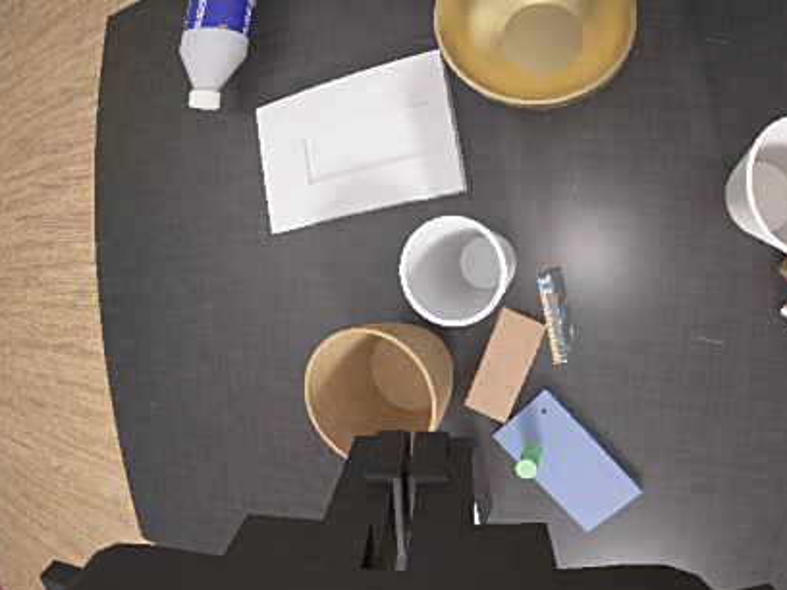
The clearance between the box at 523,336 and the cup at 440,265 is 1.1cm.
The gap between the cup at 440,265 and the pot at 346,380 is 2.9cm.
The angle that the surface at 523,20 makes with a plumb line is 89°.
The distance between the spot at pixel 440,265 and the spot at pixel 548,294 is 9.1cm.
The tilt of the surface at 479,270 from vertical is 90°.
